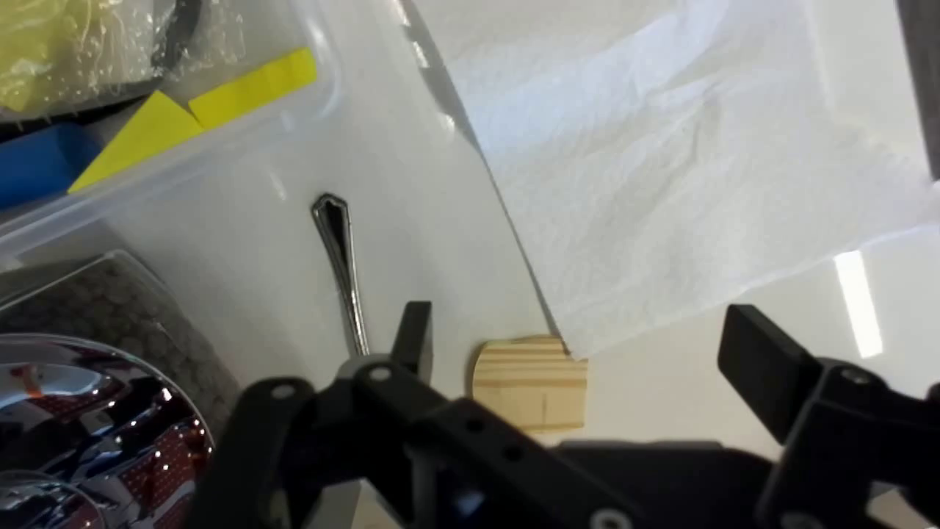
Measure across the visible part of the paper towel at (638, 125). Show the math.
Physical size ≈ 17.6 cm
Edges: (497, 184), (816, 53)
Size in the image = sqrt((816 - 497)^2 + (184 - 53)^2) = 345 px
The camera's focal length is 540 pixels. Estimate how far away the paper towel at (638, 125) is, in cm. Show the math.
Depth = focal length * physical size / size in the image = 540 * 17.6 / 345 = 27.5 cm
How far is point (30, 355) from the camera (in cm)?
18.5
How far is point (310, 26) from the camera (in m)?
0.268
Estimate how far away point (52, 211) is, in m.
0.247
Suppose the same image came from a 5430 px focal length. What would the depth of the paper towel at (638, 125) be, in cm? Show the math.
Depth = focal length * physical size / size in the image = 5430 * 17.6 / 345 = 277.0 cm
